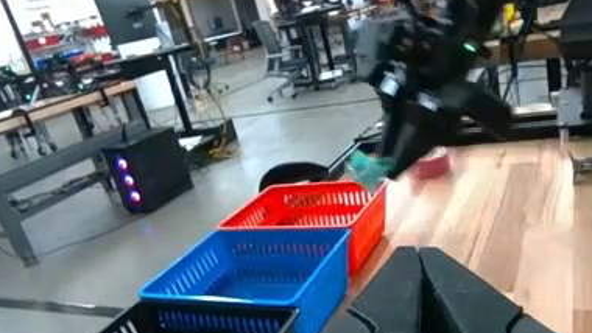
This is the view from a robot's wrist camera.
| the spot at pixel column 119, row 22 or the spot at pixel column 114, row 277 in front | The spot at pixel column 114, row 277 |
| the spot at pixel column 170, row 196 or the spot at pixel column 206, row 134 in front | The spot at pixel column 170, row 196 |
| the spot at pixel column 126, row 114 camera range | 12.6ft |
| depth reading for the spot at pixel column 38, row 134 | 12.0ft |
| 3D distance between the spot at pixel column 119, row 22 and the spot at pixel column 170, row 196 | 4.2ft |
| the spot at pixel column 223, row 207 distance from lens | 11.0ft |
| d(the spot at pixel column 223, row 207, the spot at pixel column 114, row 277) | 2.7ft |
